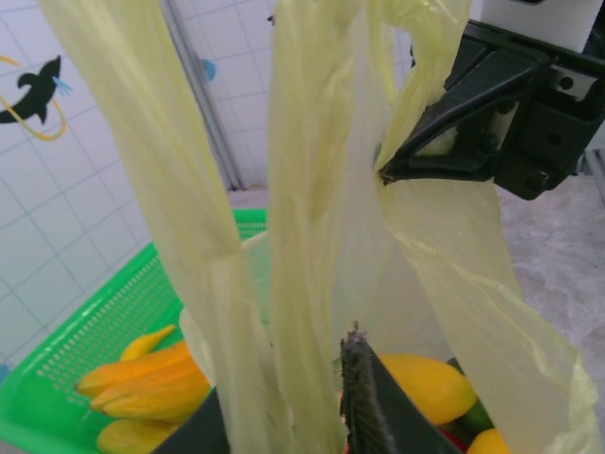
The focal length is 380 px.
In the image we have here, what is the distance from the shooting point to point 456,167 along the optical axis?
0.625 feet

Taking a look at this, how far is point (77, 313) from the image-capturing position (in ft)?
1.540

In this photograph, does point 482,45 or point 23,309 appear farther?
point 23,309

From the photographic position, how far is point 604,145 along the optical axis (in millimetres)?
634

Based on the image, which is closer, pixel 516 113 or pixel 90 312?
pixel 516 113

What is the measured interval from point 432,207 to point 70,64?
26.16 inches

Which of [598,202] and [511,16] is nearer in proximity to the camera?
[511,16]

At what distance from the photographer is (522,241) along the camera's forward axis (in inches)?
20.01

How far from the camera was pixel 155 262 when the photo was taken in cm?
56.1

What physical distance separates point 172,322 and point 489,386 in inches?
18.00

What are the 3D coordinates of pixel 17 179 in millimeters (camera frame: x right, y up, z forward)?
(-415, 69, 546)

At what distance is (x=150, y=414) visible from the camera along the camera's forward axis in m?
0.335

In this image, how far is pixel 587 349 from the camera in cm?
36.3

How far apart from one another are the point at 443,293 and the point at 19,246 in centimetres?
60.1

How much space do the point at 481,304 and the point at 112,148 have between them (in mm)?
678

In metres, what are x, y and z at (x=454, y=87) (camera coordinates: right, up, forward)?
(0.069, 0.063, 0.172)

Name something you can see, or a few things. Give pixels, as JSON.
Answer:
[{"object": "yellow fruit", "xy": [417, 373]}]

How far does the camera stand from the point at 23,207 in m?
0.552
